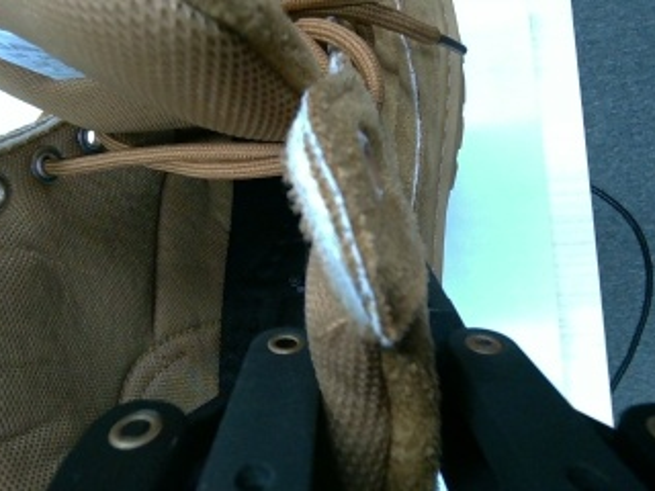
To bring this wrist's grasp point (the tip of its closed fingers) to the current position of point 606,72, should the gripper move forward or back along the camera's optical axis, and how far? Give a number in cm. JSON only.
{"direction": "forward", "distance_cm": 89.9}

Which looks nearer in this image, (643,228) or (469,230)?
(469,230)

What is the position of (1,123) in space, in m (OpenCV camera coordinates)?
(-0.361, -0.135, 0.482)

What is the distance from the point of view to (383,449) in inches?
2.46

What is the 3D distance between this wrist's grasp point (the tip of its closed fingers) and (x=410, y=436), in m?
0.055

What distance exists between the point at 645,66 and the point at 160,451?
1262mm

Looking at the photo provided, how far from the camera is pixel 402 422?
0.062 metres

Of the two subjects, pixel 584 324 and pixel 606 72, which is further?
pixel 606 72

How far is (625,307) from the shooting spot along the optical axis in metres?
0.967

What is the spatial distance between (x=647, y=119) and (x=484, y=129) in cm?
87.8

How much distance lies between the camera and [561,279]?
338 millimetres

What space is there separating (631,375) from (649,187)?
1.346 feet

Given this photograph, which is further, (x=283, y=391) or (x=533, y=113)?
(x=533, y=113)

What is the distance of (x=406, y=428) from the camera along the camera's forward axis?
0.203ft

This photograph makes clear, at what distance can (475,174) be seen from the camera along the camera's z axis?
0.354m

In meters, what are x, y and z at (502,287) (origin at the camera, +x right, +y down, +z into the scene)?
(0.133, 0.032, 0.340)

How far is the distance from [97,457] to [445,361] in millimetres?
53

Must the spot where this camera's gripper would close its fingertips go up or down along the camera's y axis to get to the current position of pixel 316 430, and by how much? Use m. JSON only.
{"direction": "down", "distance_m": 0.018}

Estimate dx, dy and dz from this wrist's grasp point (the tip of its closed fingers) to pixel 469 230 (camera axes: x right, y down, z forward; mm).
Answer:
(104, -18, 238)

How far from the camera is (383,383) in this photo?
0.205 feet

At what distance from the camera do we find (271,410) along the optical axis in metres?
0.061

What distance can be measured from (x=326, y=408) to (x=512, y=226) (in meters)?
0.316

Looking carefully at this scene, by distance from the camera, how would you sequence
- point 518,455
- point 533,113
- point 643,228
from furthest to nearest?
point 643,228 → point 533,113 → point 518,455

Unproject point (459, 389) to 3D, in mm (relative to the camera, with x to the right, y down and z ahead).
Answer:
(20, 22, 68)

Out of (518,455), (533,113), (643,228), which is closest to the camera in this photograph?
(518,455)

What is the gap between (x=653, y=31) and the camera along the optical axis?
3.266 feet

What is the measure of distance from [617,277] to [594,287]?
773 mm
